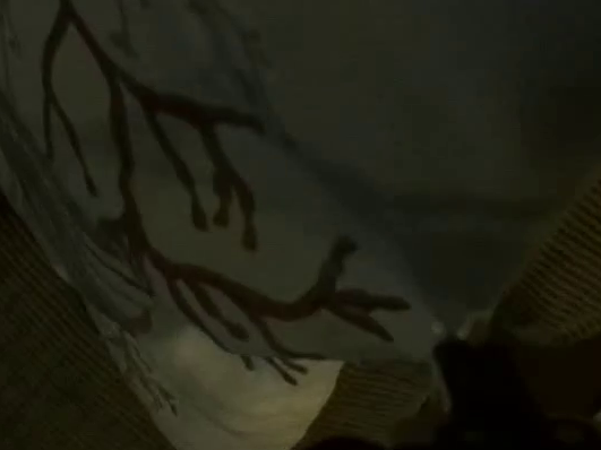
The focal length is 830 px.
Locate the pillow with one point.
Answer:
(231, 148)

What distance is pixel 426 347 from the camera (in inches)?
6.68

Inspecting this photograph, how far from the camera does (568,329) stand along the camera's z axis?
438 millimetres

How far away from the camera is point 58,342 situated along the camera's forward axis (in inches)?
17.93

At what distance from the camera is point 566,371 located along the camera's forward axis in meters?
0.71

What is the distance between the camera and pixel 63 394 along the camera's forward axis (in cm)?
46.6

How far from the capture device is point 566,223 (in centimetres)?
39.6
